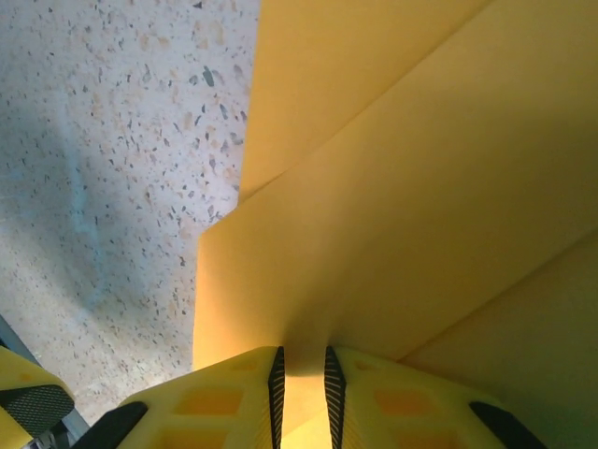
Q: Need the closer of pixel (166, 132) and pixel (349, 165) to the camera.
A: pixel (349, 165)
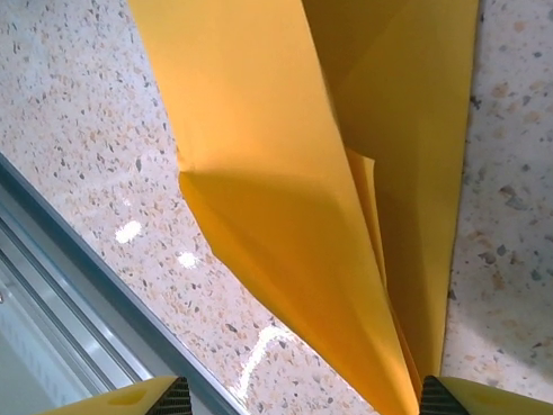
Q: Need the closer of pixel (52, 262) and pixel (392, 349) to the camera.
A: pixel (392, 349)
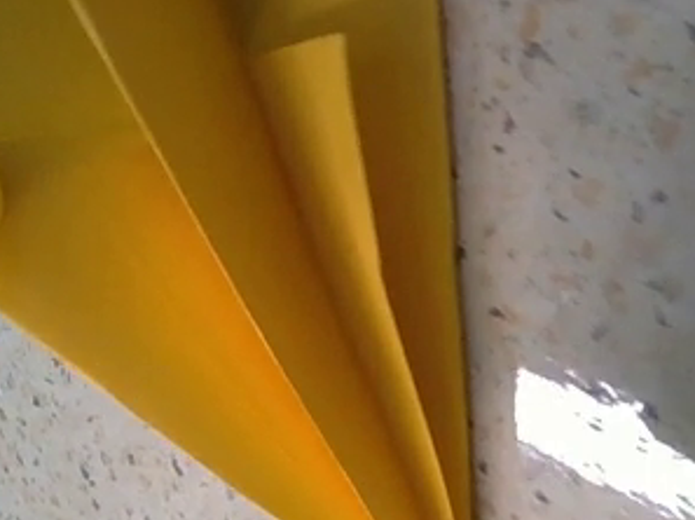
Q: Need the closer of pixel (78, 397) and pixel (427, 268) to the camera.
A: pixel (427, 268)
